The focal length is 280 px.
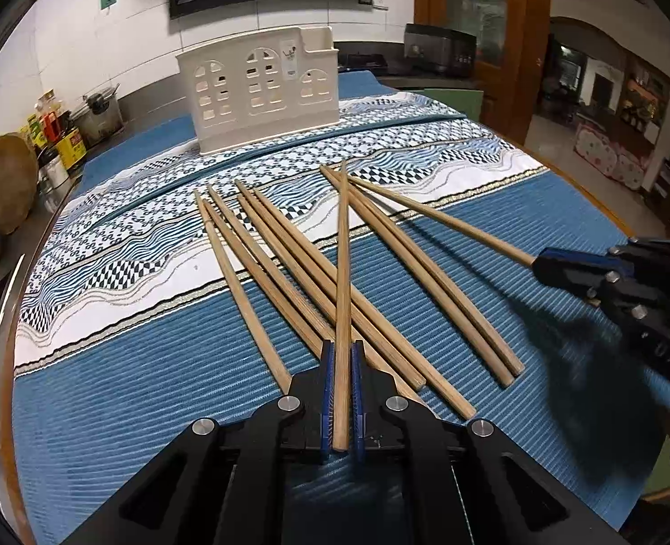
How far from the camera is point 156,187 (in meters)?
0.26

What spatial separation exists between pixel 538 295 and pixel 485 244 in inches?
2.22

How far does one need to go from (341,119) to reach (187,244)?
0.922 feet

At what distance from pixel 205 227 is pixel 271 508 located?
0.21 metres

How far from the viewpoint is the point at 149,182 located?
0.27m

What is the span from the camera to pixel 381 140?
0.980 feet

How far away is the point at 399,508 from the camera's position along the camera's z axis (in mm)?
86

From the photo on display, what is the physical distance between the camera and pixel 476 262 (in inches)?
6.89

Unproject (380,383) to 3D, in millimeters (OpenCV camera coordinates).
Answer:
(16, 39, 90)

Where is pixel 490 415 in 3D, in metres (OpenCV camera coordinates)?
(0.077, 0.072, 0.109)

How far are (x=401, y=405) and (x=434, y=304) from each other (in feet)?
0.30

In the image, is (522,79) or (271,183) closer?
(271,183)

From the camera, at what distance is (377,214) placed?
0.20 metres

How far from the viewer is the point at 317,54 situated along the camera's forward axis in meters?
0.26

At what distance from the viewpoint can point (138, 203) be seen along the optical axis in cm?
24.8

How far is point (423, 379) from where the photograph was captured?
121 mm

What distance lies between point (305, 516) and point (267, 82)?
380mm

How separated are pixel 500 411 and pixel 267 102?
1.200 feet

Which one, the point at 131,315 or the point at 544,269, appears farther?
the point at 131,315

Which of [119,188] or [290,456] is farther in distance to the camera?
[119,188]

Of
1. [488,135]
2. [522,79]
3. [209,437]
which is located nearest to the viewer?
[209,437]

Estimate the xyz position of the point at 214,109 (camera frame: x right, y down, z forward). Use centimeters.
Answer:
(-14.6, -19.5, 26.8)

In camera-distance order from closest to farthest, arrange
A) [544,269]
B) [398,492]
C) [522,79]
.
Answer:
1. [398,492]
2. [544,269]
3. [522,79]
